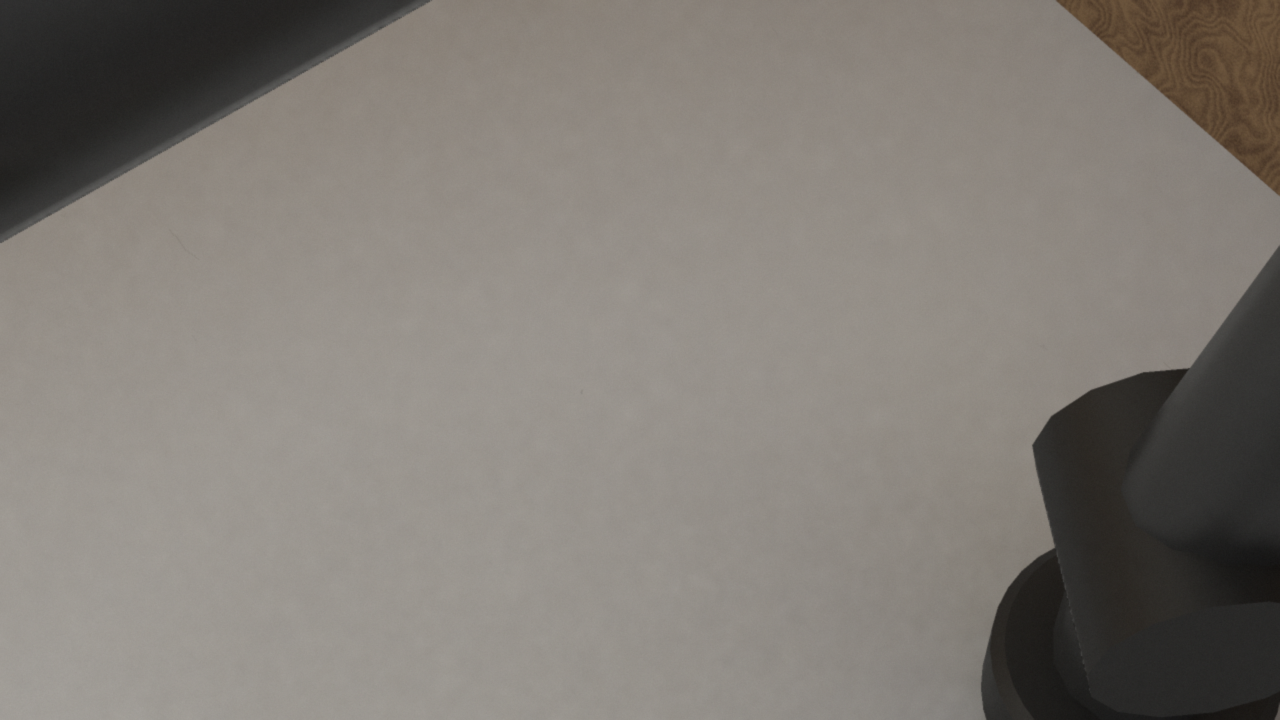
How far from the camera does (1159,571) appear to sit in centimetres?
51.9

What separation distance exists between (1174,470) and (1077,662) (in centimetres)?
10.2

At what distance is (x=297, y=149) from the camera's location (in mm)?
787

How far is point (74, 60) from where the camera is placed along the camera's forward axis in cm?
20.8

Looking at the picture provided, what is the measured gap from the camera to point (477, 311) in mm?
739

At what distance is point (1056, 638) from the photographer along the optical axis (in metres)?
0.608

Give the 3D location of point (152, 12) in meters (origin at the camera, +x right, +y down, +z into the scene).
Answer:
(-0.051, -0.036, 0.207)

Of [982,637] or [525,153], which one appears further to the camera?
[525,153]

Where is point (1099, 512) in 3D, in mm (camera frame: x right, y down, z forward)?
(125, 41, 539)

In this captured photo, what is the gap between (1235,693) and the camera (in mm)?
554

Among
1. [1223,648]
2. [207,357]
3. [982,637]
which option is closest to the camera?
[1223,648]

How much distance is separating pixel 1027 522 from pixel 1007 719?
91mm

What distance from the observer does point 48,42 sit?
0.206 m

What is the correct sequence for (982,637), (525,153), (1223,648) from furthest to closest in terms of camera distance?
(525,153)
(982,637)
(1223,648)

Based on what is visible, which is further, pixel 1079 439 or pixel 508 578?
pixel 508 578

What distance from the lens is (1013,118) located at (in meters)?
0.784

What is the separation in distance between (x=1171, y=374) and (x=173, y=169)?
0.413 metres

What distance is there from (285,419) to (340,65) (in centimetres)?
17.3

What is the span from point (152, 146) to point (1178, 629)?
0.365 metres

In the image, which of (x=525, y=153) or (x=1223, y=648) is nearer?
(x=1223, y=648)

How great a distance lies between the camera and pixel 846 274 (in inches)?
29.24

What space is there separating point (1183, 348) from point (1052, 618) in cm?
14.7

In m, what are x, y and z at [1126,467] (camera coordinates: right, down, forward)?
(0.132, 0.029, 0.538)
